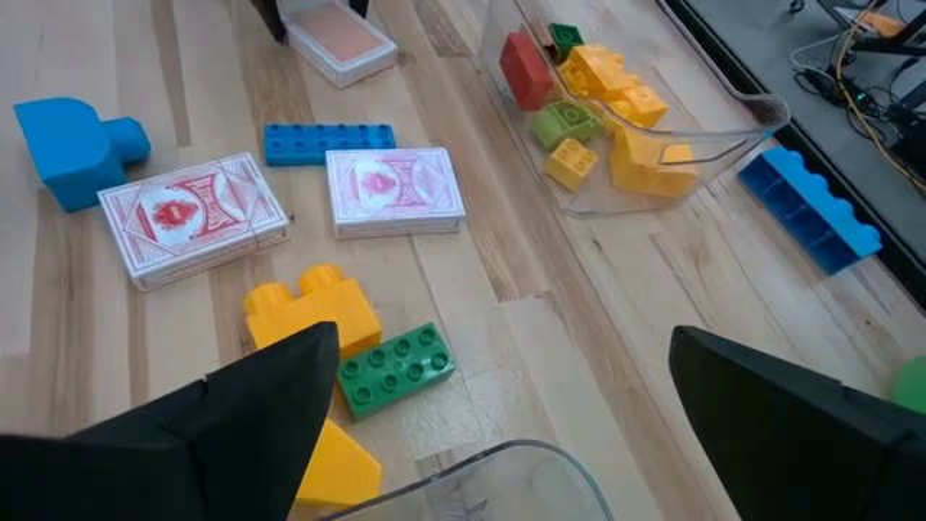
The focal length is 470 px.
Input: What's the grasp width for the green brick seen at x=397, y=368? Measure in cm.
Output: 3.4
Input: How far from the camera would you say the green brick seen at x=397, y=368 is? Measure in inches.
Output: 10.6
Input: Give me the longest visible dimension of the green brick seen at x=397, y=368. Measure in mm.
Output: 65
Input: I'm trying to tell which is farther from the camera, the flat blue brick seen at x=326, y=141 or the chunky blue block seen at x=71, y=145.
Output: flat blue brick
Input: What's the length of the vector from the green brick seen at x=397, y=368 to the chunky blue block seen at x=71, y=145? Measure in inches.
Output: 9.3
